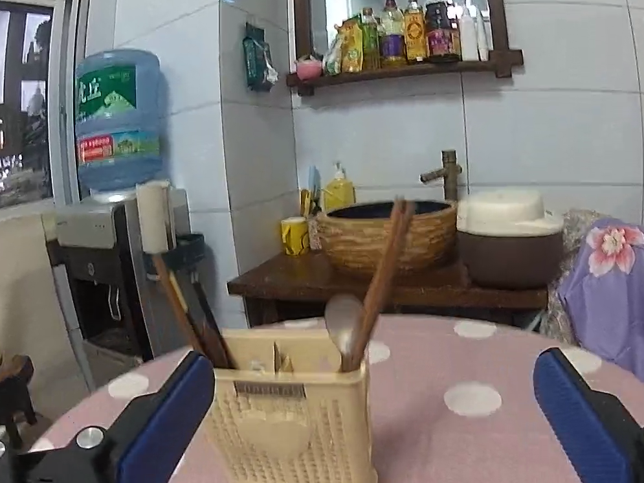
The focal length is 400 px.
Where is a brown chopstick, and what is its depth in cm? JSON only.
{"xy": [382, 281], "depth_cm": 30.9}
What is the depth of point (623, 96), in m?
1.030
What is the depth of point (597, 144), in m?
1.095
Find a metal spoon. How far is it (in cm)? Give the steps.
Location: (342, 313)
Endpoints: (333, 342), (349, 294)
Apparent size = √((349 − 333)² + (342 − 294)²) = 51 px
True size ≈ 4.0 cm
Depth = focal length × true size / apparent size = 400 × 4.0 / 51 = 31.4 cm
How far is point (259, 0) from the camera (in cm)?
109.9
